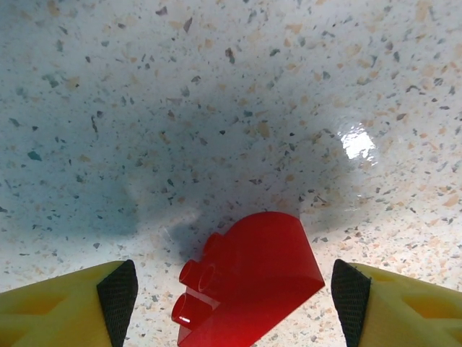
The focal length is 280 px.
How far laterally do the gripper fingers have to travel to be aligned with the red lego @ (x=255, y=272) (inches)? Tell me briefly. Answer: Close to 0.2 inches to the right.
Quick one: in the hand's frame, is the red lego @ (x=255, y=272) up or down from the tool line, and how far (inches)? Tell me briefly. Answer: Approximately 0.5 inches up.
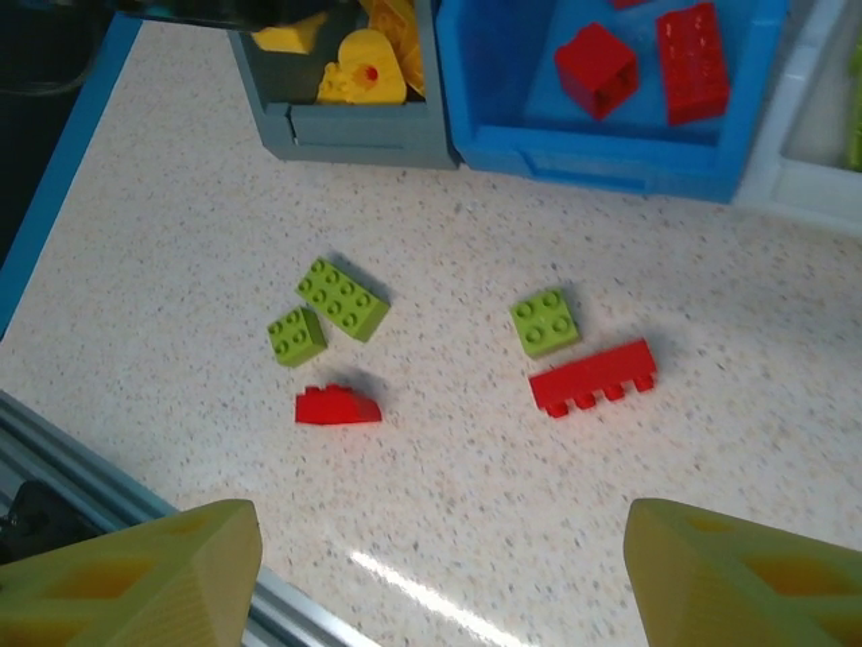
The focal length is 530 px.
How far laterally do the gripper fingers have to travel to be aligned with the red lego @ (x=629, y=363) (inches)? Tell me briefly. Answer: Close to 3.9 inches to the right.
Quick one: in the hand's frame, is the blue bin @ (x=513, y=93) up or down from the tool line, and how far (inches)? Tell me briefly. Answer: Approximately 2.3 inches up.
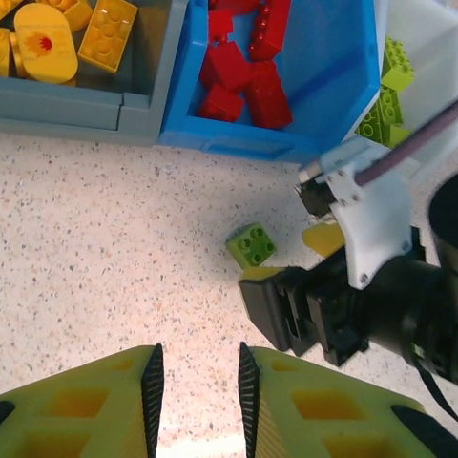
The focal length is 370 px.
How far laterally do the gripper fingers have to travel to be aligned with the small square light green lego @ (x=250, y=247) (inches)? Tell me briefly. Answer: Close to 1.6 inches to the right.
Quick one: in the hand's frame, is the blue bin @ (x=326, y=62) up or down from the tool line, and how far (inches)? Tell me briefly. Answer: Approximately 2.2 inches up.
